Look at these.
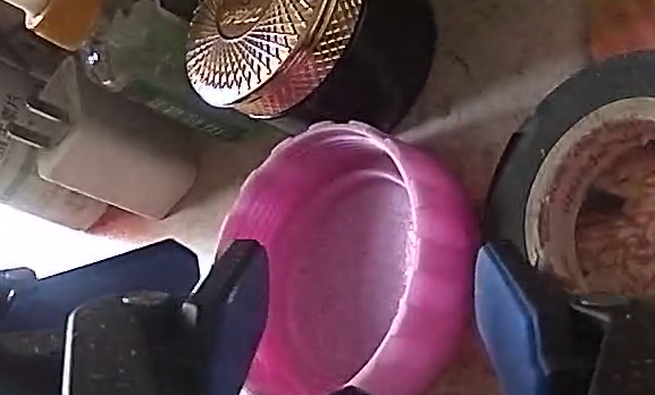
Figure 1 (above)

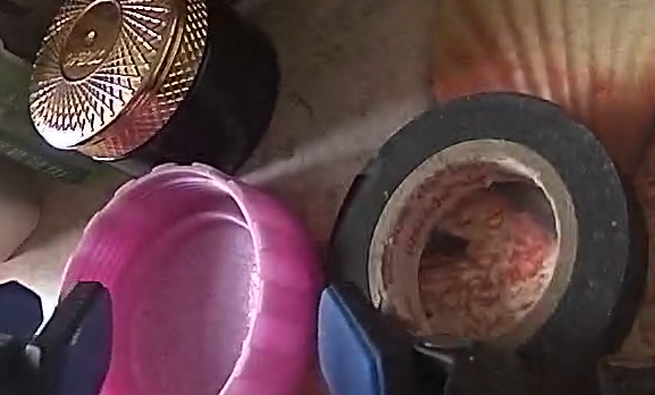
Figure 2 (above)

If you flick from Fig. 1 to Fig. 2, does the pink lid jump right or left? left
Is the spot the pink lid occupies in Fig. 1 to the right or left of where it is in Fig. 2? right
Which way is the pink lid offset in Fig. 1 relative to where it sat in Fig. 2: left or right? right
